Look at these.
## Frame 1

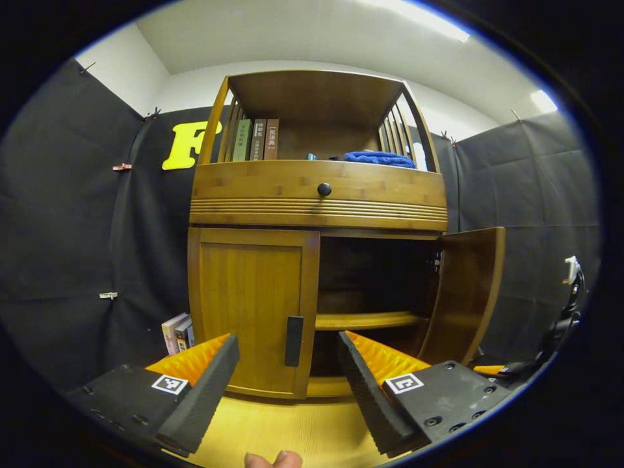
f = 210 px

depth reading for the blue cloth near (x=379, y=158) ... 481 mm
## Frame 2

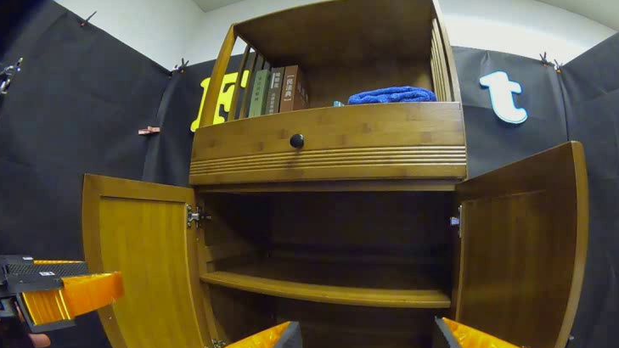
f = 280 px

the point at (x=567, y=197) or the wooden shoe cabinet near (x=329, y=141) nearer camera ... The point at (x=567, y=197)
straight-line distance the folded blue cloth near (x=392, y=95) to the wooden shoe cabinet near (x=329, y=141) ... 189 mm
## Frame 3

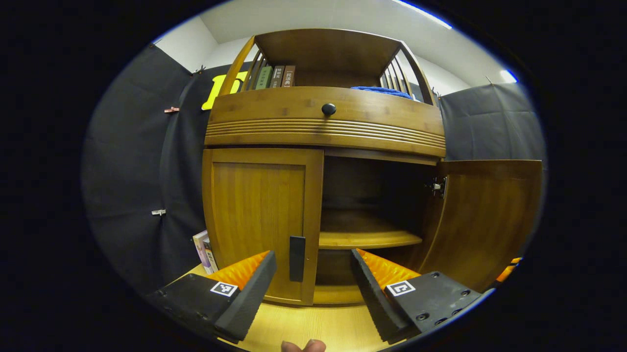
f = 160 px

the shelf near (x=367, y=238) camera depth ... 334 mm
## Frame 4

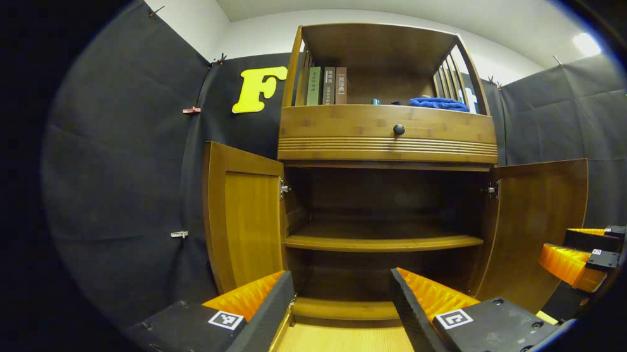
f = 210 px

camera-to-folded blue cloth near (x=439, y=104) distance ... 462 mm
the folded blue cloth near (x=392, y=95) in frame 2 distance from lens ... 521 mm
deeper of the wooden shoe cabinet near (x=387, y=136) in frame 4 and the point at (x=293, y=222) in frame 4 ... The point at (x=293, y=222) in frame 4
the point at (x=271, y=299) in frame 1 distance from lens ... 392 mm
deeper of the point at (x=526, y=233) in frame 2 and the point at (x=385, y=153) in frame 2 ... The point at (x=385, y=153) in frame 2
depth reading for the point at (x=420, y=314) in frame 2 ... 662 mm
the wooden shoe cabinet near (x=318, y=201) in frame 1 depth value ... 390 mm
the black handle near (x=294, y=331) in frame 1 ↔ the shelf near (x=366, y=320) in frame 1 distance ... 175 mm
